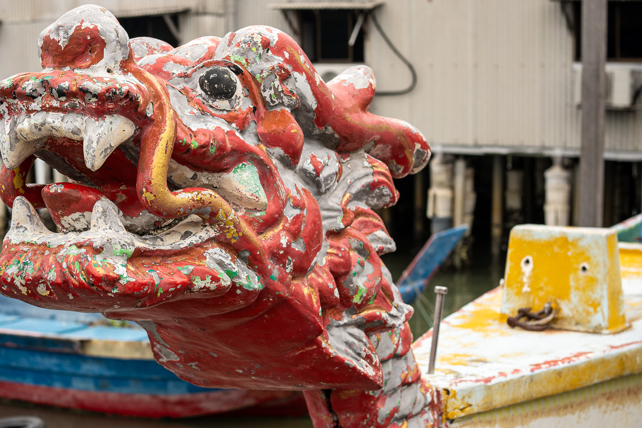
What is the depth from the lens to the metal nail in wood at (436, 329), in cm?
237.3
